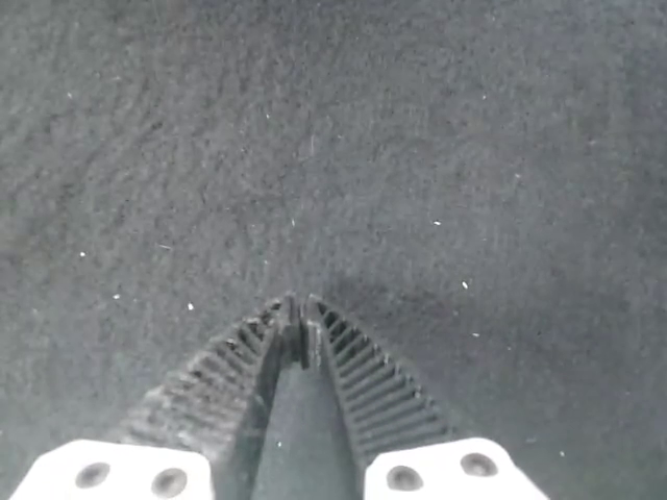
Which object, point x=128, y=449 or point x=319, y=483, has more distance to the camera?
point x=319, y=483
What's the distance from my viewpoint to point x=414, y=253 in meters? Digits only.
0.14
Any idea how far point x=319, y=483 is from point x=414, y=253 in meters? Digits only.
0.07
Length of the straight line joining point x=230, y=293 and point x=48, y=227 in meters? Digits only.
0.06
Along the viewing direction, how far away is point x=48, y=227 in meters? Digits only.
0.14
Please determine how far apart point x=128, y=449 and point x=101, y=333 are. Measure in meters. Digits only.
0.07
